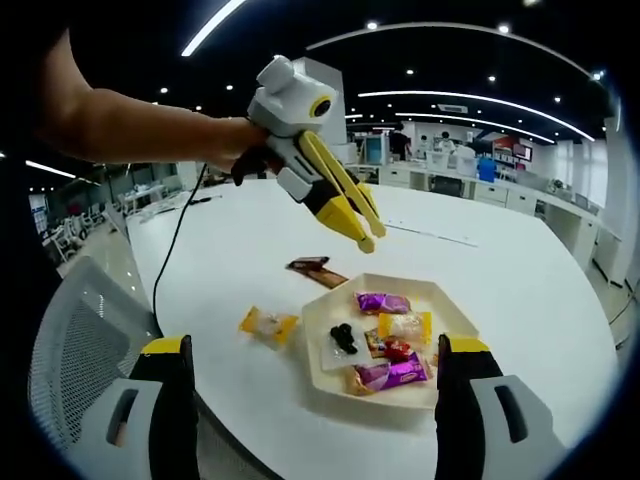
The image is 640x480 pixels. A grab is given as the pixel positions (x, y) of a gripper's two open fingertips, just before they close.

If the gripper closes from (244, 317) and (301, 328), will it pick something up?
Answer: No

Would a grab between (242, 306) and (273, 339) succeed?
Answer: No

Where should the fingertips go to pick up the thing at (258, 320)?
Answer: [[238, 325], [292, 343]]

